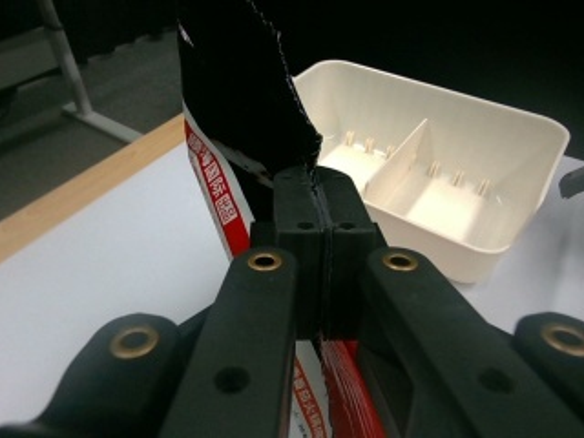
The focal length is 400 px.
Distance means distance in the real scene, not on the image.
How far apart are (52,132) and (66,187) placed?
1.554 m

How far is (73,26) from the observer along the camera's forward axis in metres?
2.053

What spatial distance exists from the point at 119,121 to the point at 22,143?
0.401 m

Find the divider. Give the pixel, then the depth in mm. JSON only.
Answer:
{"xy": [402, 157], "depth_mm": 382}

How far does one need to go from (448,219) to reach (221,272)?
0.712 ft

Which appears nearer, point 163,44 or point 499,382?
point 499,382

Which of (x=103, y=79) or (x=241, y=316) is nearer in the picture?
(x=241, y=316)

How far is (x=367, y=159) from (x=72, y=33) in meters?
2.243

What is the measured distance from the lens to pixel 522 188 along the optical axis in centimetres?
34.8

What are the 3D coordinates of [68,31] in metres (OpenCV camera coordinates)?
(-1.173, -0.980, 2.038)

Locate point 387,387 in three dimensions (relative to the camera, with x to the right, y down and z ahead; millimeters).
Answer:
(18, 32, 75)

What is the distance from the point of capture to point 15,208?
4.433ft

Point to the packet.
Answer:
(239,83)

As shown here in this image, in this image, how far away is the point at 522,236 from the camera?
1.227 feet

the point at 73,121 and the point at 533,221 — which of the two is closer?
the point at 533,221

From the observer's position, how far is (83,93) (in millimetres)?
1696

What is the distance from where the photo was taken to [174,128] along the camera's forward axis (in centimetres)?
52.6

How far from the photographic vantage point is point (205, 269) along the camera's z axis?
33.4 cm

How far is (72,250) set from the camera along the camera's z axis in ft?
1.131
